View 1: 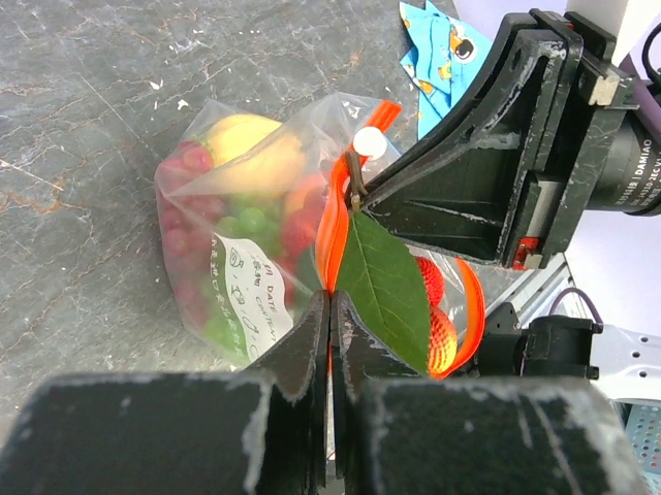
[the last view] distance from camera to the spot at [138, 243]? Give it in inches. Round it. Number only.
12
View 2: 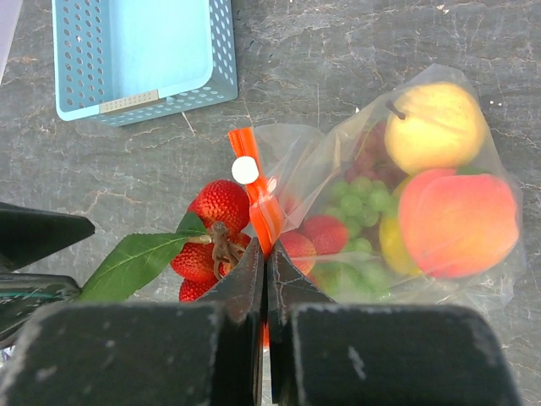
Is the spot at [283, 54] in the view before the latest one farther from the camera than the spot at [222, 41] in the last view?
Yes.
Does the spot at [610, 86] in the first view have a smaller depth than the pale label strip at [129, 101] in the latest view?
Yes.
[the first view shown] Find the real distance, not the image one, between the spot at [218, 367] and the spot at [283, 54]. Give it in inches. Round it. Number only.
13
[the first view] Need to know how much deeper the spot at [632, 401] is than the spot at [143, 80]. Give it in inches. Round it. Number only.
2
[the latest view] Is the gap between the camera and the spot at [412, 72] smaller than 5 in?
No.
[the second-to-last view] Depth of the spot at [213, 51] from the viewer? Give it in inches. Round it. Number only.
15
